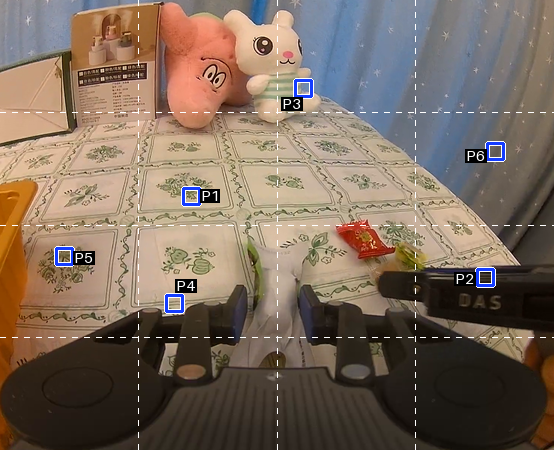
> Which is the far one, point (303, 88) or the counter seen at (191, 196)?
point (303, 88)
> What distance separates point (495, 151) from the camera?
approx. 75.7 cm
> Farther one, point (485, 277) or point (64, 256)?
point (64, 256)
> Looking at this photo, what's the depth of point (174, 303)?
approx. 16.9 cm
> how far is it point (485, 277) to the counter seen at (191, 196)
approx. 23.6 cm
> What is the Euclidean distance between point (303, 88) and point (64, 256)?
approx. 58.8 cm
